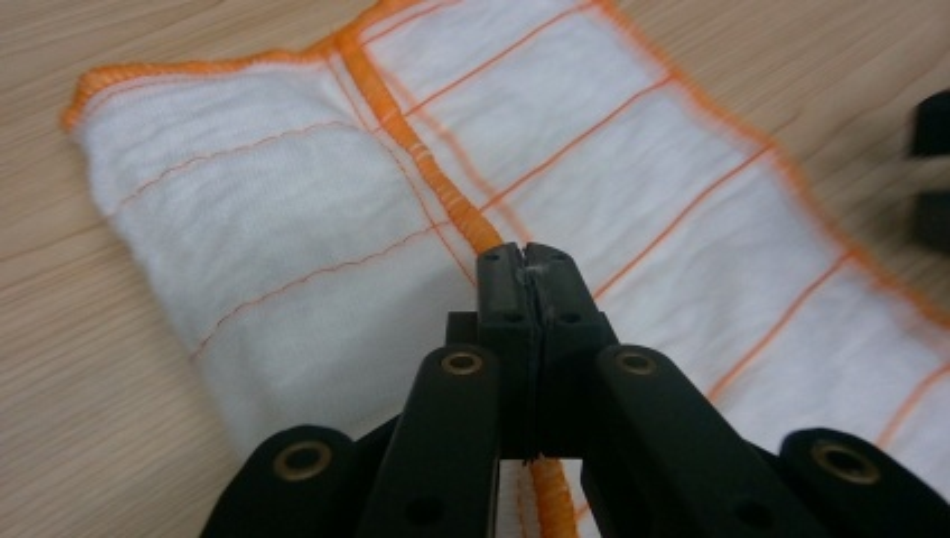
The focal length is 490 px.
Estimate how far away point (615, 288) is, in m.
0.149
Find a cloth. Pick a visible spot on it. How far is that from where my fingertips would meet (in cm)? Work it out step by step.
Where the fingertips would meet: pixel (516, 301), depth ≈ 11.4 cm
Cloth: pixel (312, 175), depth ≈ 15.3 cm
Forward = object depth - fingertip depth = 15.3 - 11.4 = 3.9 cm
Right of the fingertips ≈ -6.1 cm
Down from the fingertips ≈ -3.7 cm
Straight-line distance = √(forward² + right² + down²) = √(3.9² + (-6.1)² + (-3.7)²) = 8.1 cm
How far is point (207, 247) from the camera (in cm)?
14.0
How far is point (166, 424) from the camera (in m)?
0.121
